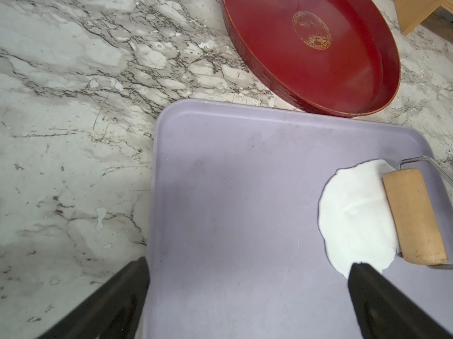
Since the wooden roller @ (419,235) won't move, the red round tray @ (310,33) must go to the right in the image to meet it.
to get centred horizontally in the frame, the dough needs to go left.
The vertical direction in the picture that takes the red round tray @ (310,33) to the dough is down.
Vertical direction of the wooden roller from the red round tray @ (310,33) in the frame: down
